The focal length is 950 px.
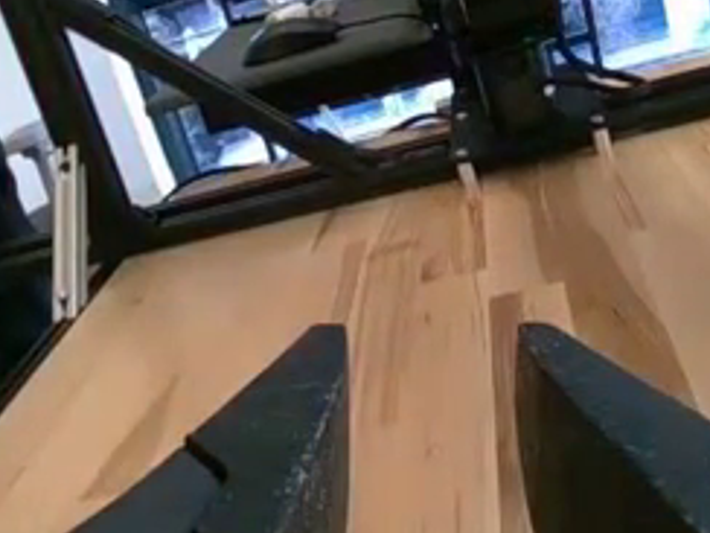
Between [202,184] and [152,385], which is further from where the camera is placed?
[202,184]

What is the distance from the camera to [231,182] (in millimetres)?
946

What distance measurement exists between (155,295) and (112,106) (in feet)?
0.627

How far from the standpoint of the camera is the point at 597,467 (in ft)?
0.269

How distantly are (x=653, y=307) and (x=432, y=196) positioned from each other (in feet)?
0.912

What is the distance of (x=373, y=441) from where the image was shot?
18.12 inches

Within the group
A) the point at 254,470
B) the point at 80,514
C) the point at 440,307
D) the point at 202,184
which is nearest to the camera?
the point at 254,470

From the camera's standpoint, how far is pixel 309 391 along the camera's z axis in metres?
0.086

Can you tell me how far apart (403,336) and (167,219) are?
14.34 inches

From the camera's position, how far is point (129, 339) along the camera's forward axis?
660 mm

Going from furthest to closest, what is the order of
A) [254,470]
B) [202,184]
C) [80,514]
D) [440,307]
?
[202,184], [440,307], [80,514], [254,470]

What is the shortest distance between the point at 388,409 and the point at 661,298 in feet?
0.512

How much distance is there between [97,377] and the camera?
621 mm

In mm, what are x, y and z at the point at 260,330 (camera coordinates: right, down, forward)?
(-61, 40, 612)

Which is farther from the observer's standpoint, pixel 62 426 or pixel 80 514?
pixel 62 426

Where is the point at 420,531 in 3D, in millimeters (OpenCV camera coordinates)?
(26, 107, 391)

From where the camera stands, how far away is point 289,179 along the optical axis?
32.60 inches

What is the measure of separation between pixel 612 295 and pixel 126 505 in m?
0.478

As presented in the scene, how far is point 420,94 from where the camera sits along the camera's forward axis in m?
1.084

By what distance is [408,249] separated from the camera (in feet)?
2.171

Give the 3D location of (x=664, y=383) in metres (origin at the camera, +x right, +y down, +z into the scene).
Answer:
(0.140, 0.052, 0.433)

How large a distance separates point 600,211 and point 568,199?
0.128 ft

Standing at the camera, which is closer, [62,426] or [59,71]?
[62,426]
